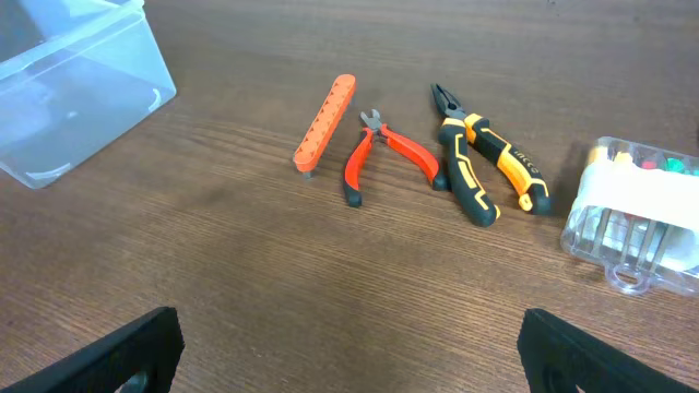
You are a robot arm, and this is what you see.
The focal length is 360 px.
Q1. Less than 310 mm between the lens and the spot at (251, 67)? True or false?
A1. false

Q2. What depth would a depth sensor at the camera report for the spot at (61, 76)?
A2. 280 mm

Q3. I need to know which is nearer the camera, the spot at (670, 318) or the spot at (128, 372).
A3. the spot at (128, 372)

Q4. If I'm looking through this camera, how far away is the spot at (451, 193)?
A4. 268 mm

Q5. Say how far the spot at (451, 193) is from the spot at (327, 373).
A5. 153 mm

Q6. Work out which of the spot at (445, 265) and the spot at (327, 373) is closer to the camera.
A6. the spot at (327, 373)

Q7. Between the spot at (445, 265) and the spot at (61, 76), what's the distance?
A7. 328 mm

